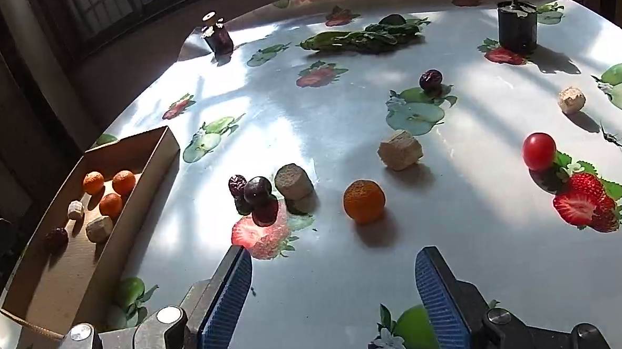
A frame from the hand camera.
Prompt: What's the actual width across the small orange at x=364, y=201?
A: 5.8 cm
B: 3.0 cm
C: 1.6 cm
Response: B

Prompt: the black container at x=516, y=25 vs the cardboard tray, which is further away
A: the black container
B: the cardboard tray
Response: A

